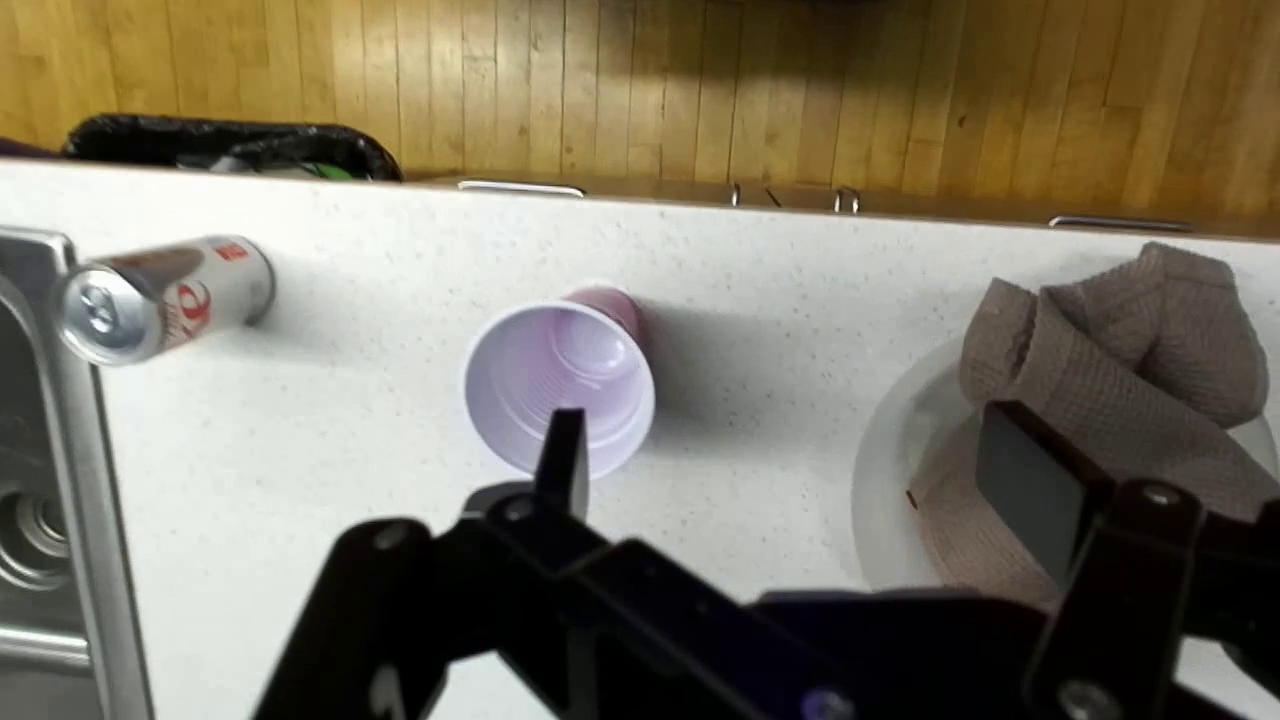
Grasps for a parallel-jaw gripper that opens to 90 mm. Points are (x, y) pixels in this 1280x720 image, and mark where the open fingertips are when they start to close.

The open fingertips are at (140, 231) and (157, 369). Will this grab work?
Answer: Yes

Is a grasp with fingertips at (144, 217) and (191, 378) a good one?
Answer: Yes

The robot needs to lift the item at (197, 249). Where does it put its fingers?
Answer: [[114, 235], [176, 369]]

